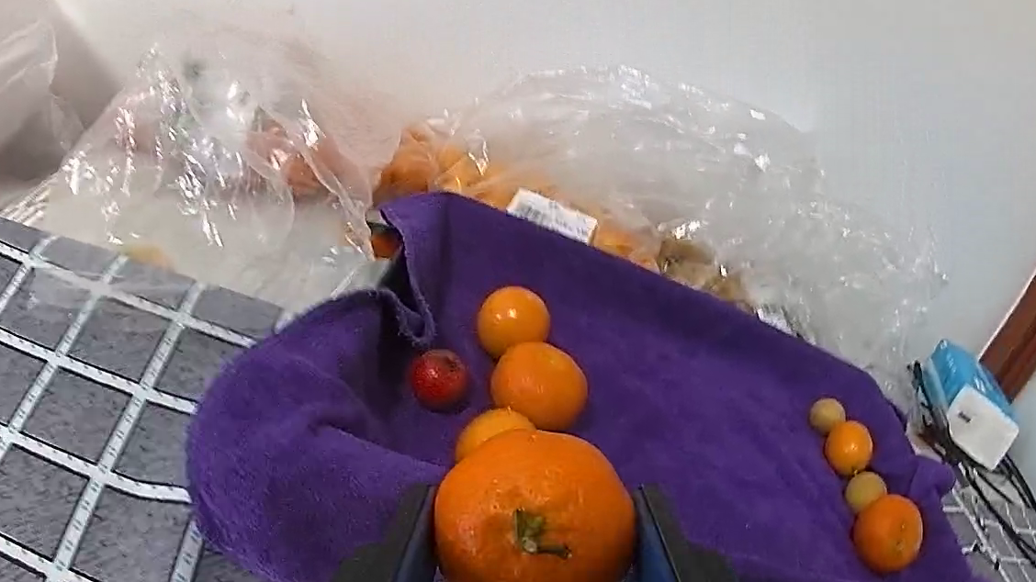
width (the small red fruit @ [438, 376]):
2.3 centimetres
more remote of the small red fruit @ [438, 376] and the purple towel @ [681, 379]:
The purple towel
